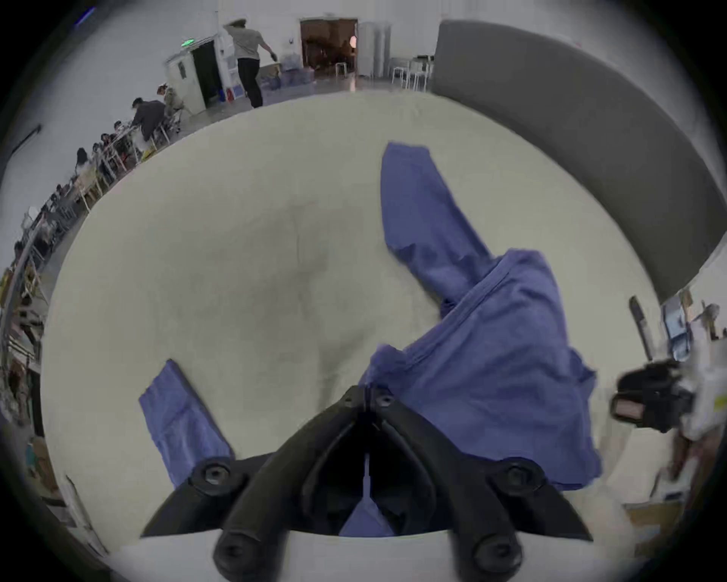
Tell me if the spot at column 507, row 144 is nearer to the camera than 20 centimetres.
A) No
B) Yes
A) No
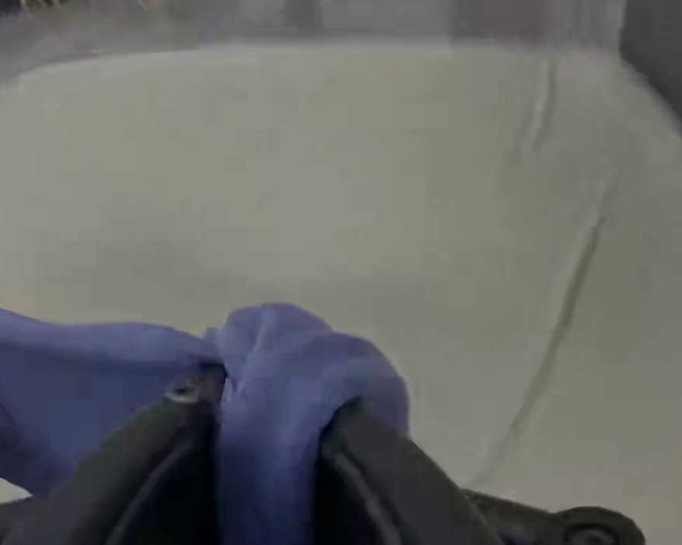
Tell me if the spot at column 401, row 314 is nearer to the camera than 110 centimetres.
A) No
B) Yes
B) Yes
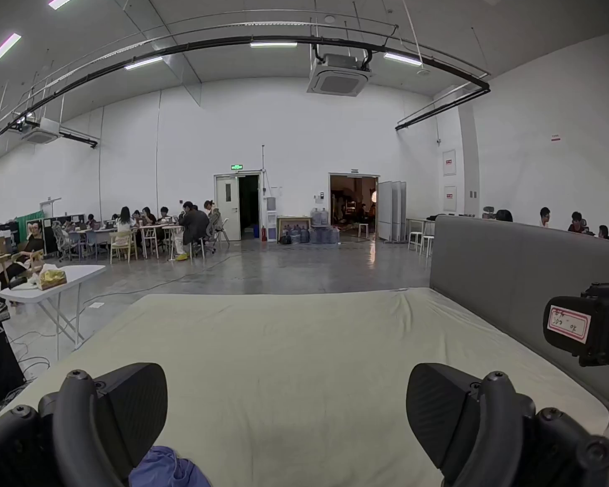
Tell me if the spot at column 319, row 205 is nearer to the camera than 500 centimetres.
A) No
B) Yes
A) No
